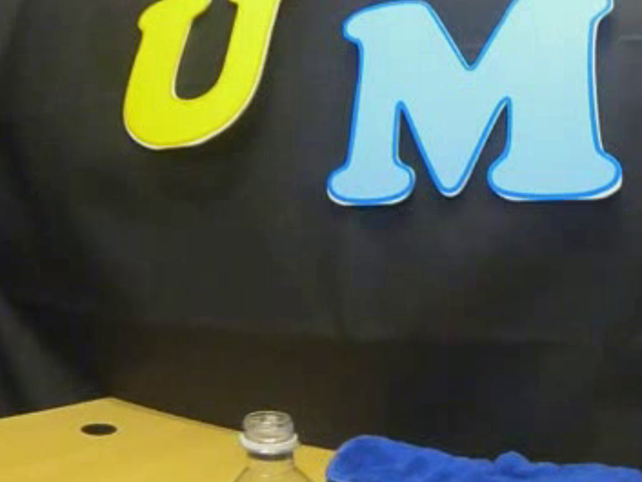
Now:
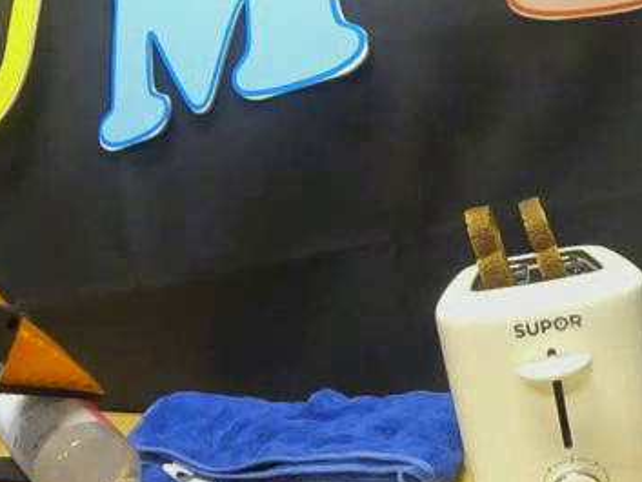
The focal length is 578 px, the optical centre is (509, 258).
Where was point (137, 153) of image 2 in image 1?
[366, 213]
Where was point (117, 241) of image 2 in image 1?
[325, 287]
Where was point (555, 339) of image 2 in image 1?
out of view
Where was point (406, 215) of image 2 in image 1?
[616, 324]
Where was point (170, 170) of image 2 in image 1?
[401, 239]
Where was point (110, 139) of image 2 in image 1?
[340, 193]
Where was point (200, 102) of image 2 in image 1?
[450, 186]
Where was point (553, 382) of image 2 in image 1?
out of view
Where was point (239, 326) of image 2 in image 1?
[437, 386]
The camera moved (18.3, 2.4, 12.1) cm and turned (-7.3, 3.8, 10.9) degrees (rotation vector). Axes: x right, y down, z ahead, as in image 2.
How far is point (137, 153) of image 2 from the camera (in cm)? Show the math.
Same point in image 1: (366, 213)
Lens distortion: too large to triangulate
Depth by eye ≈ 54.0 cm
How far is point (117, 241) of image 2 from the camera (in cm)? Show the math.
Same point in image 1: (325, 287)
Lens distortion: too large to triangulate
Depth by eye ≈ 55.7 cm
